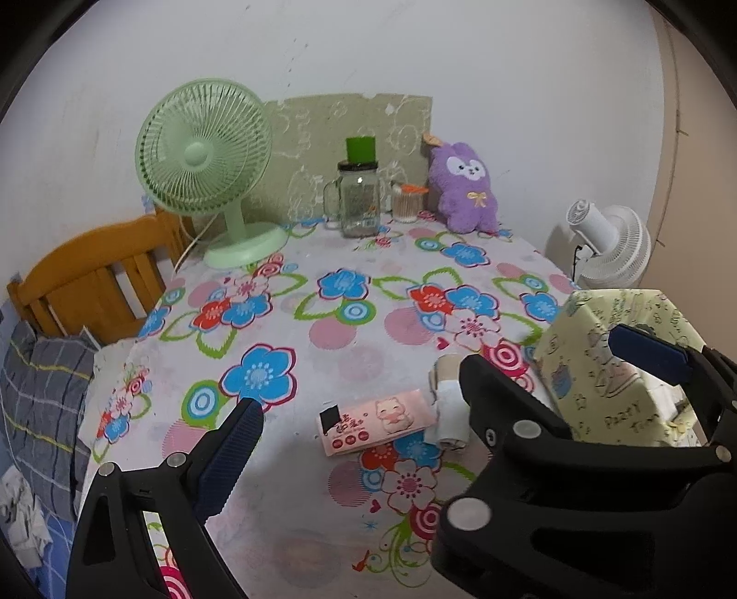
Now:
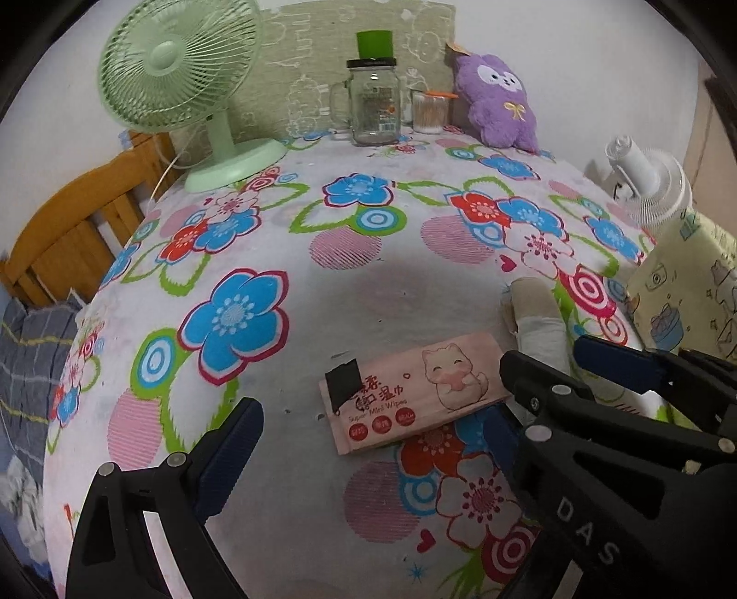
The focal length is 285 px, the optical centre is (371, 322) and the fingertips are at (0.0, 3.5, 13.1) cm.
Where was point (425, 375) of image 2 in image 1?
[376, 414]
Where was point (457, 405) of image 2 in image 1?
[393, 430]
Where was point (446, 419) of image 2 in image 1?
[387, 439]
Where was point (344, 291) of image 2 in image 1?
[331, 364]
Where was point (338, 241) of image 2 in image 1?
[328, 328]
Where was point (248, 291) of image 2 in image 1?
[268, 360]
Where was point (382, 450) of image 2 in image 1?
[351, 455]
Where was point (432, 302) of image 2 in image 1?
[386, 371]
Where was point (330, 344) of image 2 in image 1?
[323, 397]
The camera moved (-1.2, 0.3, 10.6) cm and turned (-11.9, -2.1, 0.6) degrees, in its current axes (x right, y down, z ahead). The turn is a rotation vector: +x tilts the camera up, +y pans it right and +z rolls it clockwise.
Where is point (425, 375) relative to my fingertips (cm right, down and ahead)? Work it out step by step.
Match in image 1: (376, 414)
Lens distortion: small
With the camera's turn undone = (376, 414) rotated by (11.9, 2.1, -0.6) degrees = (387, 352)
Disparity in x = 387 - 425 = -38 px
Pixels from centre = 387 - 371 = 16 px
Depth = (focal length · move right - pixels from centre · move ahead) / disparity = (285 · (-1.2) - 16 · 10.6) / (-38) = (-342 - 169.6) / (-38) = -511.6 / (-38) = 13.5 cm
Right of the camera = (x - centre x) · depth / focal length = (425 - 371) · 13.5 / 285 = 2.6 cm
Down from the camera = (y - centre y) · depth / focal length = (375 - 322) · 13.5 / 285 = 2.5 cm
Offset = (right, down, depth) - fingertips = (2.6, 2.5, 13.5) - (0.0, 3.5, 13.1) = (2.6, -1.0, 0.4) cm
Between the fingers? maybe
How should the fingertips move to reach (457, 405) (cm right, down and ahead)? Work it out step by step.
Match in image 1: (393, 430)
Lens distortion: small
With the camera's turn undone = (393, 430) rotated by (11.9, 2.1, -0.6) degrees = (403, 366)
Disparity in x = 403 - 457 = -54 px
Pixels from centre = 403 - 371 = 32 px
Depth = (focal length · move right - pixels from centre · move ahead) / disparity = (285 · (-1.2) - 32 · 10.6) / (-54) = (-342 - 339.2) / (-54) = -681.2 / (-54) = 12.6 cm
Right of the camera ≈ 4.1 cm
Down from the camera ≈ 3.9 cm
Offset = (right, down, depth) - fingertips = (4.1, 3.9, 12.6) - (0.0, 3.5, 13.1) = (4.1, 0.4, -0.5) cm
Between the fingers? maybe
